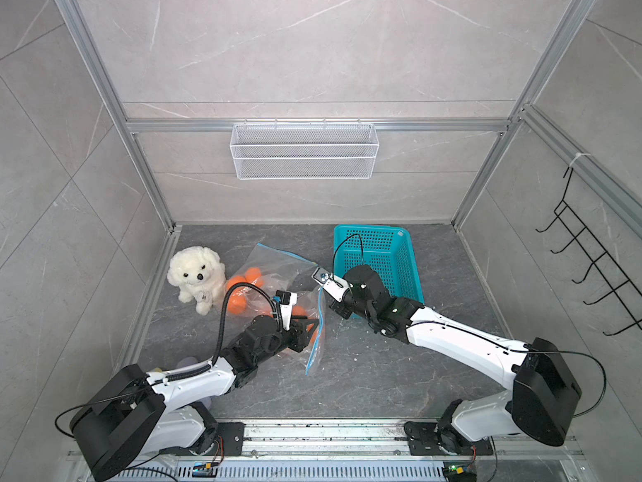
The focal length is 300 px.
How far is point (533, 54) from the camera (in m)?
0.801
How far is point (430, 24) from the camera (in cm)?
74.8
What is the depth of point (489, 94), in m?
0.884
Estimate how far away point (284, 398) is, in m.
0.814
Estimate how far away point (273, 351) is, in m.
0.698
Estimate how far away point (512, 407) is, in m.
0.450
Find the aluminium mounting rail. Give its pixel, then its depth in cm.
(368, 440), 76.2 cm
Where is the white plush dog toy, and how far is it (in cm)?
(199, 272), 86.1 cm
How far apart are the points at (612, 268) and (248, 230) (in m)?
1.053
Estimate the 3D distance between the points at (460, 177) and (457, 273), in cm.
35.0
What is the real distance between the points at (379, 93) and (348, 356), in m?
0.774
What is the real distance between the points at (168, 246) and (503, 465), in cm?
123.4
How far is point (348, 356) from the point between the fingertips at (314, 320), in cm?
18.0
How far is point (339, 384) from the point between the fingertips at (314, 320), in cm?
19.9
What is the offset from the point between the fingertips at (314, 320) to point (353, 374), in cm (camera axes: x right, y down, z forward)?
11.3, 16.5, 4.2
